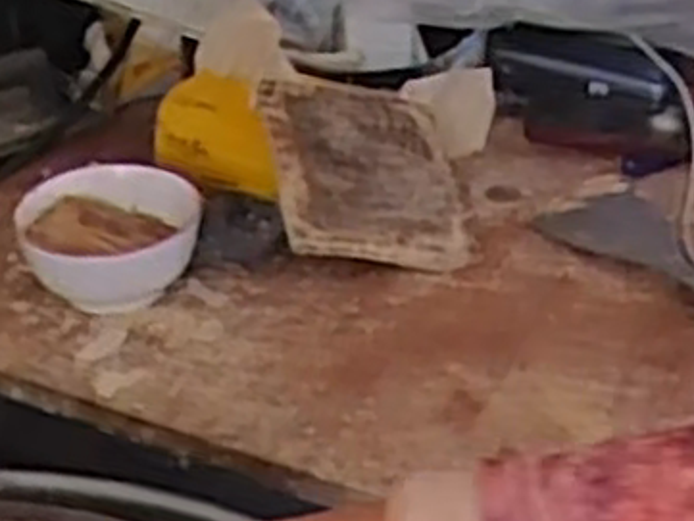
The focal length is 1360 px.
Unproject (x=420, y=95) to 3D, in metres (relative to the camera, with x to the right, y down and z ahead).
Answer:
(0.056, -0.128, 1.040)

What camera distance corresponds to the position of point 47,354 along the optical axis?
2.799ft

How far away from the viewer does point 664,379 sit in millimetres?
821

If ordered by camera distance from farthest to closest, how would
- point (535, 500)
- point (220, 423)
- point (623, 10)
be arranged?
point (623, 10) → point (220, 423) → point (535, 500)

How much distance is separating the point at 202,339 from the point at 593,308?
0.25 m

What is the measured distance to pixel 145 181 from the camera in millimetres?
930

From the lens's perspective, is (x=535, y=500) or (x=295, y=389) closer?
(x=535, y=500)

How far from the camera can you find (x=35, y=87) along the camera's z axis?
1.13m

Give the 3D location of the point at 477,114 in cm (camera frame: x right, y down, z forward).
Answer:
(10.6, -11.8, 109.2)

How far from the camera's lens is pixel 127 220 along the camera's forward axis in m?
0.93

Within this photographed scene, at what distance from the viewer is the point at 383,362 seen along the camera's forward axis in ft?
2.74

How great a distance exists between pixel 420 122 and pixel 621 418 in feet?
1.01

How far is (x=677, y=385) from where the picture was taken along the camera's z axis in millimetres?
818

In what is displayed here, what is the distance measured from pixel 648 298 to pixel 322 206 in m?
0.22

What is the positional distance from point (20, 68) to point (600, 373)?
0.56 m

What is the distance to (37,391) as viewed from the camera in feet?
2.76

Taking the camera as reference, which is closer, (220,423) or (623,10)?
(220,423)

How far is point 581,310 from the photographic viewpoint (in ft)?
2.89

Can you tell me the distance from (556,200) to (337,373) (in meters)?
0.26

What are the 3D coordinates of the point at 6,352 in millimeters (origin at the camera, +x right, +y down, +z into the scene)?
(-212, 57, 853)

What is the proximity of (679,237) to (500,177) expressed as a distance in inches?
6.11

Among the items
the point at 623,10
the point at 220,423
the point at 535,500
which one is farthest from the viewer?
the point at 623,10
